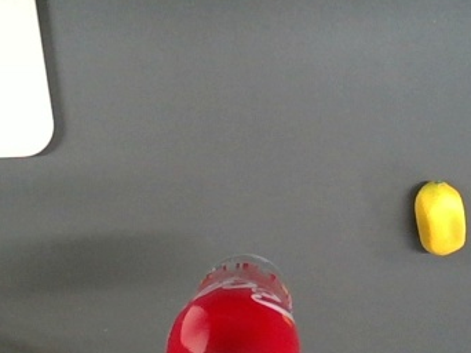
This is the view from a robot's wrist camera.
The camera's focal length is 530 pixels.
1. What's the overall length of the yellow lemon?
approximately 3.0 in
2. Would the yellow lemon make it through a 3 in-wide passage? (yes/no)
yes
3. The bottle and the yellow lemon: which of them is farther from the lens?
the yellow lemon
